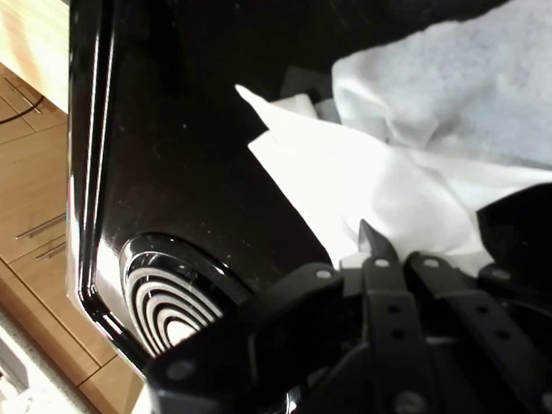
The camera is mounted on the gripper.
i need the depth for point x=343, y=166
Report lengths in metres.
Estimated at 0.150 m.

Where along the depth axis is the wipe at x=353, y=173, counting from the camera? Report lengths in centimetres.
Close to 14.7 cm.

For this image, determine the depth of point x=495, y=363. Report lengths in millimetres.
Its depth is about 77 mm.

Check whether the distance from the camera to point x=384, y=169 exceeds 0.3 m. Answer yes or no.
no

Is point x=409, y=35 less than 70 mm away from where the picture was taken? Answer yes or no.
no

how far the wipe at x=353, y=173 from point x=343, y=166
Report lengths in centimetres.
About 0.5 cm apart.

